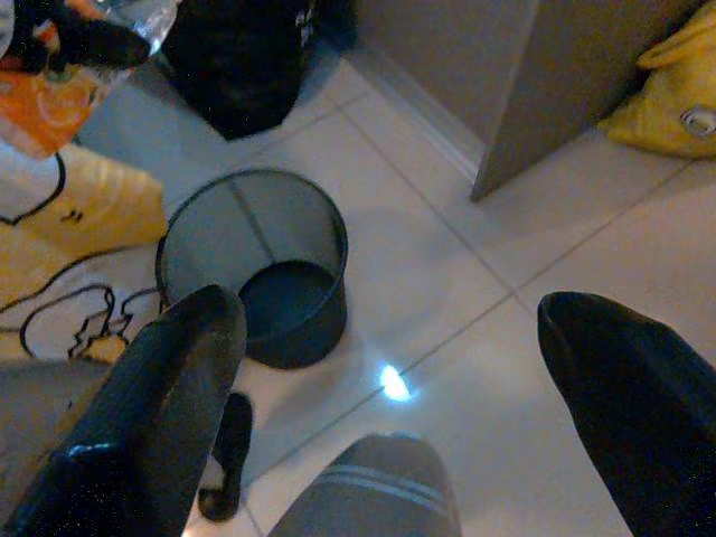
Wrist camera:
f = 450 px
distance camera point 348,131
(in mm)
Approx. 976 millimetres.

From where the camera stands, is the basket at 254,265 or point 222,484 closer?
Point 222,484.

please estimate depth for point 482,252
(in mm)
Approx. 850 millimetres.

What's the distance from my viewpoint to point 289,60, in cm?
Approx. 92.4 centimetres.

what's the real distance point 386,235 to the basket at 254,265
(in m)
Approx. 0.255 metres.

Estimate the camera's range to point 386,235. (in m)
Approx. 0.872 metres.

